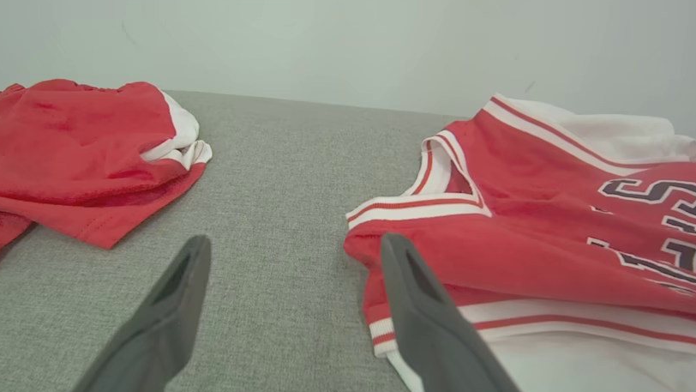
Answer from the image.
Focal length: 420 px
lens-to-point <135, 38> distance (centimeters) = 60
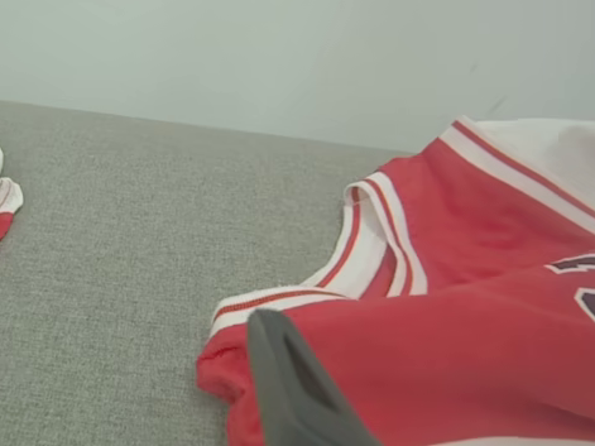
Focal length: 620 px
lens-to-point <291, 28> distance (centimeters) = 62
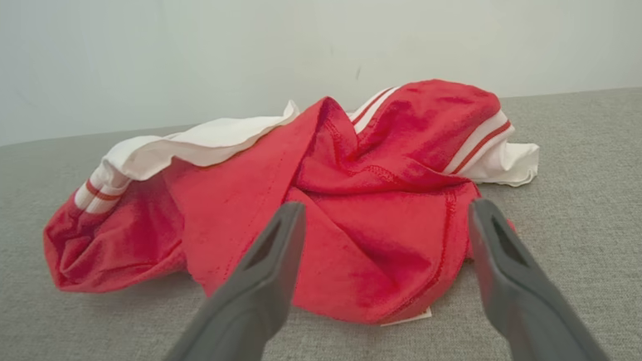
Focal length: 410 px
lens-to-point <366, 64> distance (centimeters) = 62
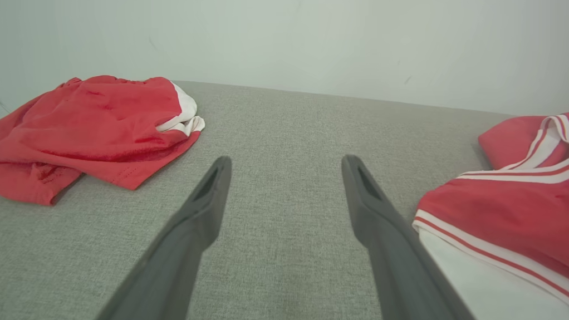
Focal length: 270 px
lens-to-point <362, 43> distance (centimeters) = 59
